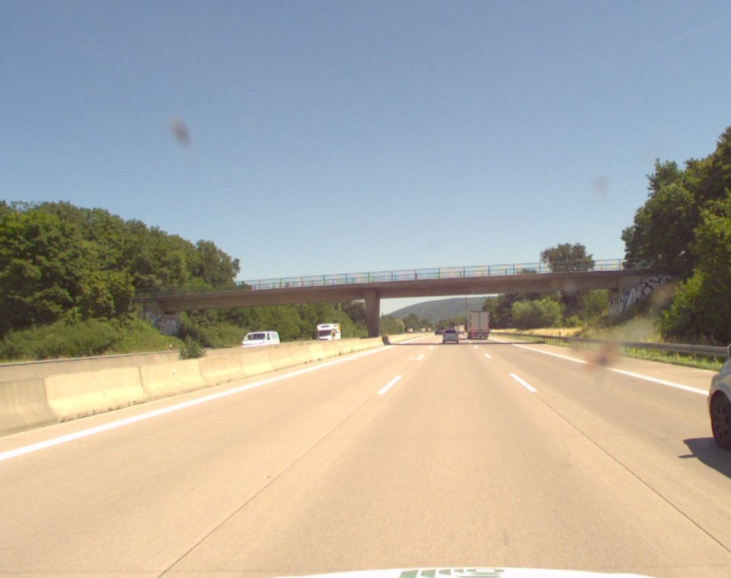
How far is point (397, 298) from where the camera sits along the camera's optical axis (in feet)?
222

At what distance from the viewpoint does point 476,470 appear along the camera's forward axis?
6.80 metres

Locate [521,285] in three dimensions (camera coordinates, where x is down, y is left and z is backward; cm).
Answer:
(-28, -1565, -6281)

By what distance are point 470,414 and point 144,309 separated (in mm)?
67891

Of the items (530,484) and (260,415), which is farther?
(260,415)

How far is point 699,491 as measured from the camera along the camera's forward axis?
18.1ft

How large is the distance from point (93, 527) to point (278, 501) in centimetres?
146

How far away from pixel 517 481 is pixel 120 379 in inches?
422

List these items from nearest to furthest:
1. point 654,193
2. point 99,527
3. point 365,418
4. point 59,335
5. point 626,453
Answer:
point 99,527
point 626,453
point 365,418
point 654,193
point 59,335

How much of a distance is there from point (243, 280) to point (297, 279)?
250 inches

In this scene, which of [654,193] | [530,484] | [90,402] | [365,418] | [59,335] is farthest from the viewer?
[59,335]

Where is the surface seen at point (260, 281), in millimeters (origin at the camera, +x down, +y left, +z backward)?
(-653, 10621, -70950)

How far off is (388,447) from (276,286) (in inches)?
2465

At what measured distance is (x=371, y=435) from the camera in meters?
9.35

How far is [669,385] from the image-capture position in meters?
15.6

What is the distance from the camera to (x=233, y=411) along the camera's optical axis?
1289cm

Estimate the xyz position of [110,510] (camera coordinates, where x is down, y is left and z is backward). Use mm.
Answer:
(1879, 2134, -5756)

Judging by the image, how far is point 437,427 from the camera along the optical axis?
994 cm

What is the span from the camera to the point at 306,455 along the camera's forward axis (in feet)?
26.2

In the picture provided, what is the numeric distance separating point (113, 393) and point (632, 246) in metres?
65.0

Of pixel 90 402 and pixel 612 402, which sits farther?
pixel 90 402

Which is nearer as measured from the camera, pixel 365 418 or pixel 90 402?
pixel 365 418

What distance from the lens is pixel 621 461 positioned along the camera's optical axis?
22.9 feet
